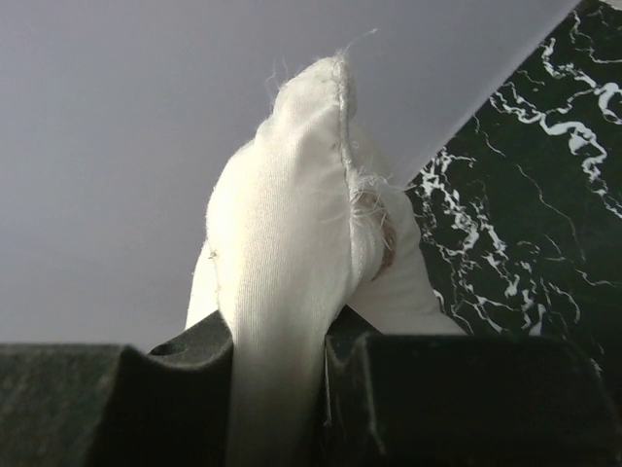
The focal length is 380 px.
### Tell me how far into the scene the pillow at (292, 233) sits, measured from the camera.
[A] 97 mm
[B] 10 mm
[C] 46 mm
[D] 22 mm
A

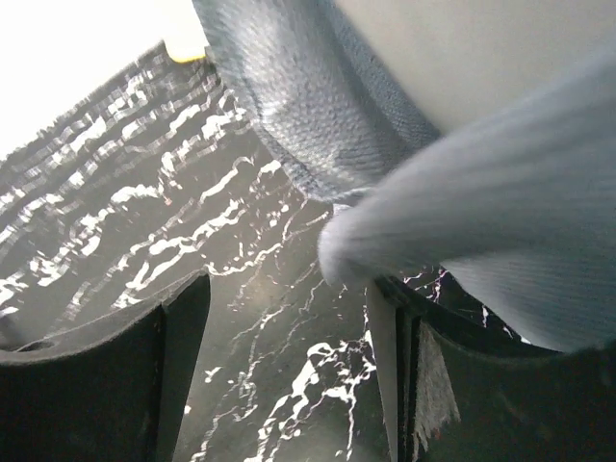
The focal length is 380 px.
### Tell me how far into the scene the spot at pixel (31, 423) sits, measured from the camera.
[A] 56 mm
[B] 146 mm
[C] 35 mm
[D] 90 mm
A

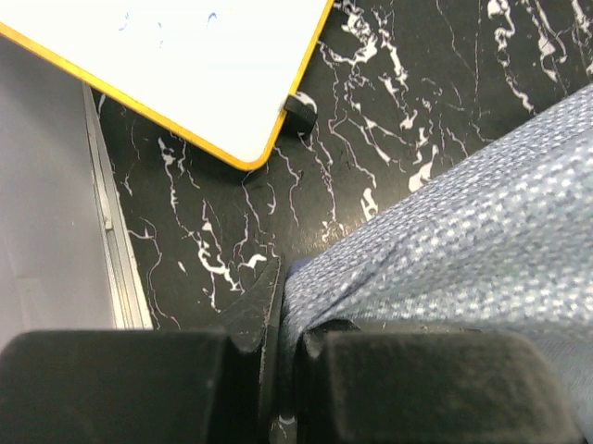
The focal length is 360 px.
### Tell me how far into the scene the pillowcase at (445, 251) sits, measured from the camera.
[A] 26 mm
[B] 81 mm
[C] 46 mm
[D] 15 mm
B

